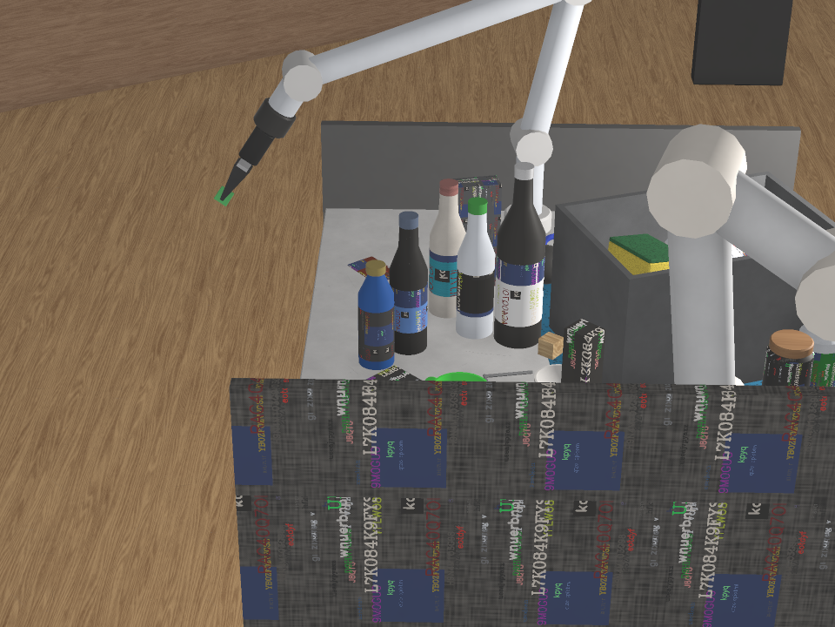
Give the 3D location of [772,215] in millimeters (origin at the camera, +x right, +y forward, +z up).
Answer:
(443, 2027, 122)

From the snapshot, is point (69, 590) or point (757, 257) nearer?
point (757, 257)

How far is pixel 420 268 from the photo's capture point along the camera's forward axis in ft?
8.225

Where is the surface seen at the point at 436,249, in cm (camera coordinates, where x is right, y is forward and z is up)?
(3.0, 261.8, 10.3)

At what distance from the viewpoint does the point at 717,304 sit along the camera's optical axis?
211.2 centimetres

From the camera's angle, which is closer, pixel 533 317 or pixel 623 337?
pixel 623 337

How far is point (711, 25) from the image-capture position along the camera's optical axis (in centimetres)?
569.7

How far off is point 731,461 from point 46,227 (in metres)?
3.374

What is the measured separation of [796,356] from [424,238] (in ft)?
2.696

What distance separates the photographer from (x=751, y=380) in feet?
8.215

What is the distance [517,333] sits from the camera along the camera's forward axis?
257.6 centimetres

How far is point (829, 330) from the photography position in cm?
203.1

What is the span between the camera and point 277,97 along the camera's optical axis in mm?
2753

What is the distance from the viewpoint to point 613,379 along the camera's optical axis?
8.006 feet

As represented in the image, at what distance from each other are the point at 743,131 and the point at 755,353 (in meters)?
0.662

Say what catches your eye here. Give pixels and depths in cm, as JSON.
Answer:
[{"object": "sponge", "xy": [639, 252], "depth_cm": 245.0}]

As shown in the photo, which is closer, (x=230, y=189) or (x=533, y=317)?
(x=533, y=317)

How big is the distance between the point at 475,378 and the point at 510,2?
0.714 m
